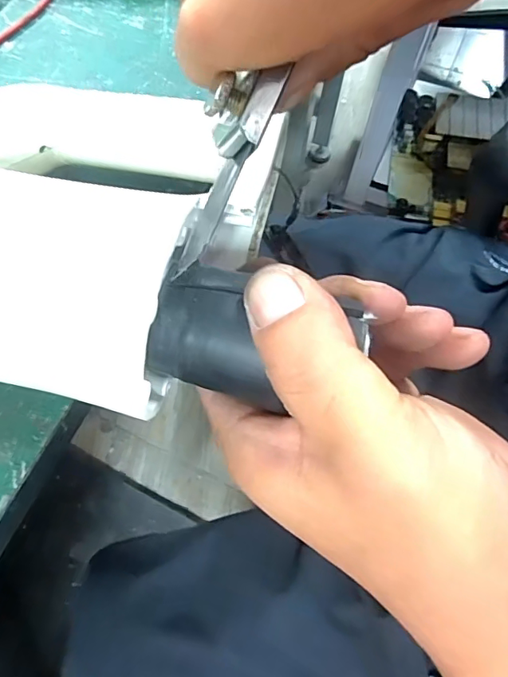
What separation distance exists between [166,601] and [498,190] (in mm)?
411

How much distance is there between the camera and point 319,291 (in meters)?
0.131

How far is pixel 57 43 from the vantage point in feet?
0.848

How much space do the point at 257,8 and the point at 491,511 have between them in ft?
0.411

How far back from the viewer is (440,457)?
0.124 metres

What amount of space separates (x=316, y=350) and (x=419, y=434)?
3.0cm

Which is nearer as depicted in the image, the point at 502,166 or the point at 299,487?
the point at 299,487

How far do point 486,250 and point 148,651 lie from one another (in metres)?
0.431

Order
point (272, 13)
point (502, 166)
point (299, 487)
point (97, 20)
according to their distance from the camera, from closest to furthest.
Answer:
point (272, 13)
point (299, 487)
point (97, 20)
point (502, 166)

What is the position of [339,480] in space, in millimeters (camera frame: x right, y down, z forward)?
(20, 33, 129)

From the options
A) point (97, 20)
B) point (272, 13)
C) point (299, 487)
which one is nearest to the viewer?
point (272, 13)

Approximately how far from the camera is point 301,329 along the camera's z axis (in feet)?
0.404

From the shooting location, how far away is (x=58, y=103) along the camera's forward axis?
19.7 centimetres

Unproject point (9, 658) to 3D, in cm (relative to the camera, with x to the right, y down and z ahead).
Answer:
(-38.9, 49.7, 80.4)

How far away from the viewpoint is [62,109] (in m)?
0.196

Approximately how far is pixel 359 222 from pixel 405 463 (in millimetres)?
384

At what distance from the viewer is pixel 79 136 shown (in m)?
0.198

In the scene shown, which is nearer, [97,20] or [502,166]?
[97,20]

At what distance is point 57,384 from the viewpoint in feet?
0.498

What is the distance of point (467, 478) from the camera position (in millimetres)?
127

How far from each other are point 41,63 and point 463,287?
0.356m

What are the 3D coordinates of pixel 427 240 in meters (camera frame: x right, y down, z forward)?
(0.152, -0.092, 0.465)
